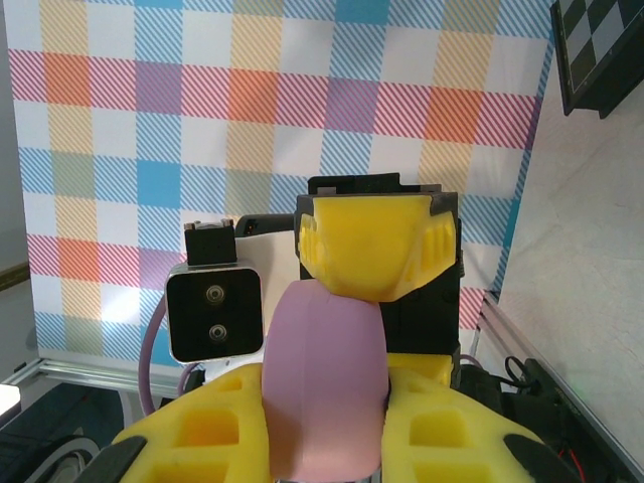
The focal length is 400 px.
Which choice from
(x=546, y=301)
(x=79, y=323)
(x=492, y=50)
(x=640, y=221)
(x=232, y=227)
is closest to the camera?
(x=232, y=227)

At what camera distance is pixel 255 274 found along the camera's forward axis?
176 mm

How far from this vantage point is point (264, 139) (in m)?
0.718

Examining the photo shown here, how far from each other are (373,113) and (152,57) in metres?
0.408

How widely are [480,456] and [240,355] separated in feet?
0.447

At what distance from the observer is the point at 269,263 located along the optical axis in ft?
0.625

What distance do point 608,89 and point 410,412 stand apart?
486 millimetres

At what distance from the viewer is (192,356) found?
17.3 centimetres

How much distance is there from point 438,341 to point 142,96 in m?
0.738

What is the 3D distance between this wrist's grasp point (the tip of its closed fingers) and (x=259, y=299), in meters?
0.090

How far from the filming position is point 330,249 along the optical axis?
9.9cm

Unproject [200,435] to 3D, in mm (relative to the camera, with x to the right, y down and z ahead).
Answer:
(-20, 33, 66)

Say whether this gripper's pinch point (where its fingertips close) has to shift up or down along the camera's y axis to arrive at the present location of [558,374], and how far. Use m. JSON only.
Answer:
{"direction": "down", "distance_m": 0.125}

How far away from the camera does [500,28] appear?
25.13 inches

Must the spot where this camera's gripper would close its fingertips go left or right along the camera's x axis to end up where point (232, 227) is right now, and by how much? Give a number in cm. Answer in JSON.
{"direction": "left", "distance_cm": 4.0}

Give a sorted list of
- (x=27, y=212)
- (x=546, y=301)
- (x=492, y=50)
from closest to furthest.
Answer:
(x=546, y=301) → (x=492, y=50) → (x=27, y=212)

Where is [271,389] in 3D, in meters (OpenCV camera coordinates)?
(-0.009, 0.029, 0.078)

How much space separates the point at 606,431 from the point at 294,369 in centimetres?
45.5

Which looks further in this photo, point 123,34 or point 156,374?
point 156,374

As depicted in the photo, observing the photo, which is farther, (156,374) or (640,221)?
(156,374)

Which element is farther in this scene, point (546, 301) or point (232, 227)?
point (546, 301)

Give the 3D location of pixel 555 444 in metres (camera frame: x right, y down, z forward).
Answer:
(0.260, 0.219, 0.426)

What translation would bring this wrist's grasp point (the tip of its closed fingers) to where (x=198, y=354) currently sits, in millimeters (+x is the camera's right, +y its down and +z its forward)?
(-54, 14, 81)

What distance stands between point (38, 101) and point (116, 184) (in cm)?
21.0

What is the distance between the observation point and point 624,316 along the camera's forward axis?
38.0cm

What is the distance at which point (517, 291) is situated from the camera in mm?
613

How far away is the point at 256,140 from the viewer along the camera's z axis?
0.720 meters
